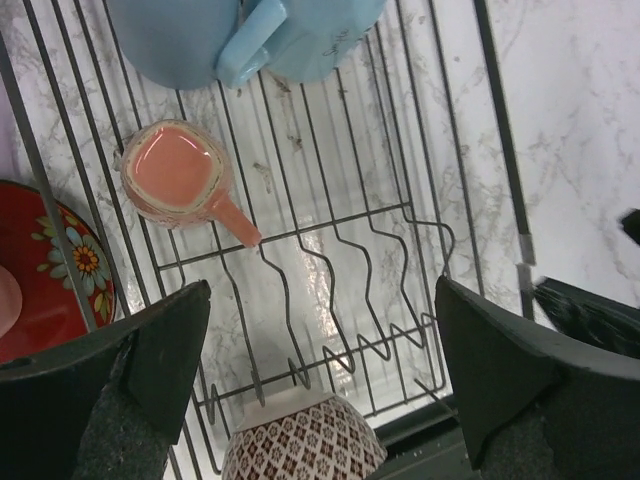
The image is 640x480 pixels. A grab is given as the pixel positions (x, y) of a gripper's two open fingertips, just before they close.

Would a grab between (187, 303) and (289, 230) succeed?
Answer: No

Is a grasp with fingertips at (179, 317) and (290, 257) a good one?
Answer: No

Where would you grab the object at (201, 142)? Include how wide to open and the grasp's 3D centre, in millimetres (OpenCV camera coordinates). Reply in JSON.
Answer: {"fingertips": [[127, 230], [254, 174]], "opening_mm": 77, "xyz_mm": [-76, -23, 222]}

